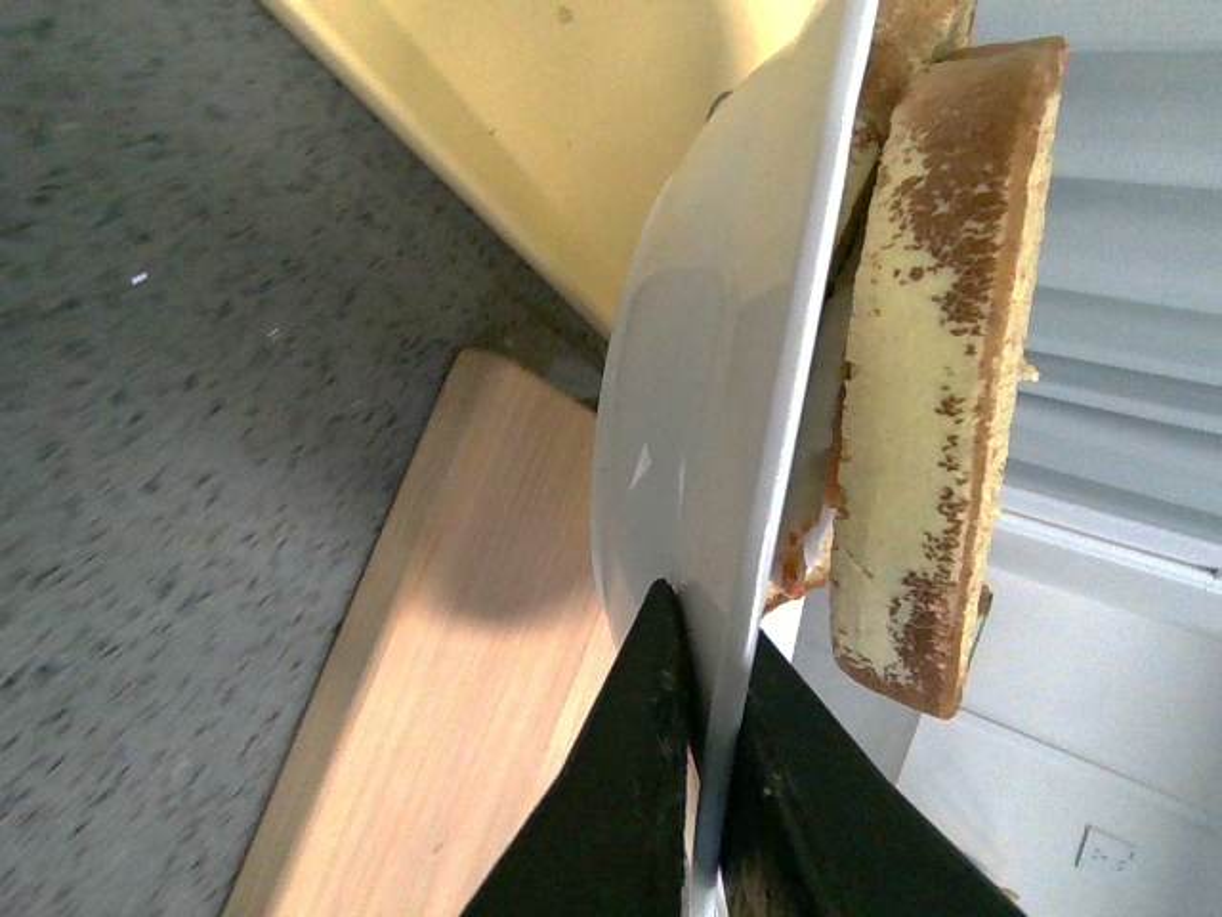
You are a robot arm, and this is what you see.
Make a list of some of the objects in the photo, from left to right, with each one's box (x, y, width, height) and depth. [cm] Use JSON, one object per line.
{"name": "wooden cutting board", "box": [225, 352, 390, 565], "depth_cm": 19.9}
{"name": "yellow tray", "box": [265, 0, 556, 334], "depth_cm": 19.7}
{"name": "toasted bread slice", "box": [831, 38, 234, 678], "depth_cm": 9.7}

